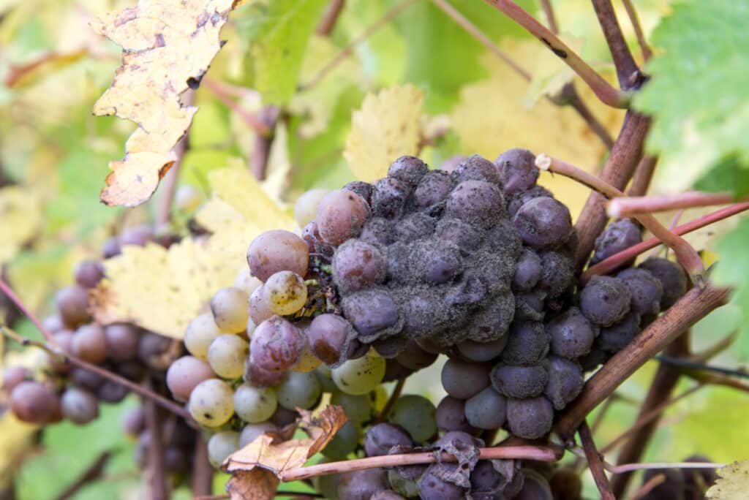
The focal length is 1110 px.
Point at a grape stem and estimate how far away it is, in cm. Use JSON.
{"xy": [423, 460], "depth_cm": 27.8}
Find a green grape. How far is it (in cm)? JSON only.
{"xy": [360, 374], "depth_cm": 29.4}
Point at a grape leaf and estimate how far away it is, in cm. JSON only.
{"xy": [188, 261], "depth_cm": 36.6}
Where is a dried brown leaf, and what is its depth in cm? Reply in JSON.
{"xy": [290, 447], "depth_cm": 29.5}
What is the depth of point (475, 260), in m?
0.27
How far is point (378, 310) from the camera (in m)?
0.26
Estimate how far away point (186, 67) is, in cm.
28.0
